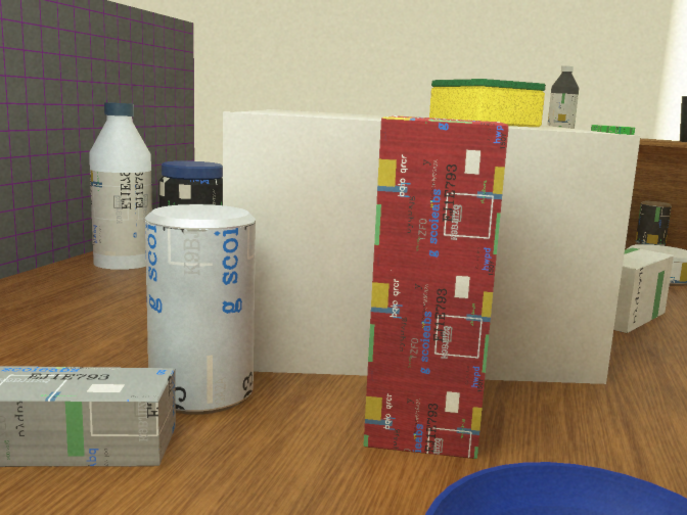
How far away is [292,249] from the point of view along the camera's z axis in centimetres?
47.1

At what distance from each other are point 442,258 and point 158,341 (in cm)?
18.1

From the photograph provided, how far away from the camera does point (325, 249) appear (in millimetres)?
471

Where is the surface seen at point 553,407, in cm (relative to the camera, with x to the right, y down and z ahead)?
(14.2, 10.1, 44.8)

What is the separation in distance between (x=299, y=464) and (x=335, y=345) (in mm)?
129

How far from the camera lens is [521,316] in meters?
0.479

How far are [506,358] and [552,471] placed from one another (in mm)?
173

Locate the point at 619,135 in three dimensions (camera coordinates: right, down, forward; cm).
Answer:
(18.8, -8.3, 45.0)

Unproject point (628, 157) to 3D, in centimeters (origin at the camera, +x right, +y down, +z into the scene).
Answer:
(19.6, -6.9, 45.3)

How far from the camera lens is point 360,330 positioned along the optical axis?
19.04 inches

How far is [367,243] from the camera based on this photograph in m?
0.469

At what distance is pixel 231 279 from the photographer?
40.8 centimetres

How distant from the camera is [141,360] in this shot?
0.506m

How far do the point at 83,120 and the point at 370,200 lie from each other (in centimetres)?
51.8

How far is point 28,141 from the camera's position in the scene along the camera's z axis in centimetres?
75.5

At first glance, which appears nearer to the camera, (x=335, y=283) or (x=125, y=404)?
(x=125, y=404)

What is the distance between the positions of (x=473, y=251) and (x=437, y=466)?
0.121m

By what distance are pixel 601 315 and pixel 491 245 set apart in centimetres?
17.5

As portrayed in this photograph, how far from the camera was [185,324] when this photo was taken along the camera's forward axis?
40.6 centimetres
